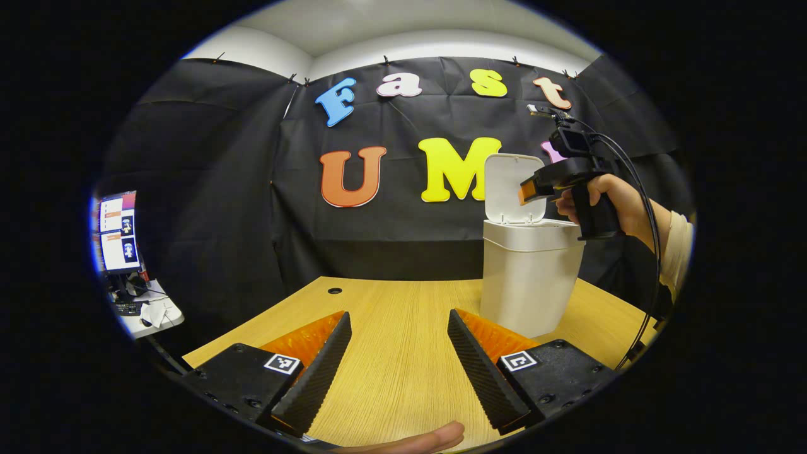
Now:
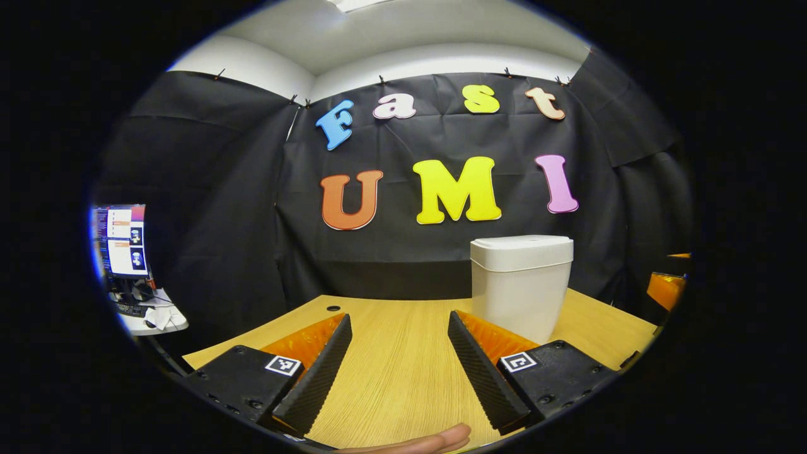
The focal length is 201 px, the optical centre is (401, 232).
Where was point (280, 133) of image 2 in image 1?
[277, 111]
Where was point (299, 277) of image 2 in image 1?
[297, 258]
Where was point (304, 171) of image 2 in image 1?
[303, 147]
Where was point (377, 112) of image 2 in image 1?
[381, 90]
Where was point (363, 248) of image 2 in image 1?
[365, 227]
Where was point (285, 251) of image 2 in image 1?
[282, 232]
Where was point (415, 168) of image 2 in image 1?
[420, 145]
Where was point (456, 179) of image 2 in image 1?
[463, 158]
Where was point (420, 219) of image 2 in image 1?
[425, 197]
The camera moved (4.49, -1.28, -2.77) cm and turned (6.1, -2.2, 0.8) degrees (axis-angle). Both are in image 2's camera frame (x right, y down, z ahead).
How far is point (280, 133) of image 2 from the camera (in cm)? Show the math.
In image 1: (277, 111)
Lens distortion: too large to triangulate
Depth by eye ≈ 84.5 cm
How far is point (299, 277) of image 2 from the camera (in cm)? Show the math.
In image 1: (297, 258)
Lens distortion: too large to triangulate
Depth by eye ≈ 85.1 cm
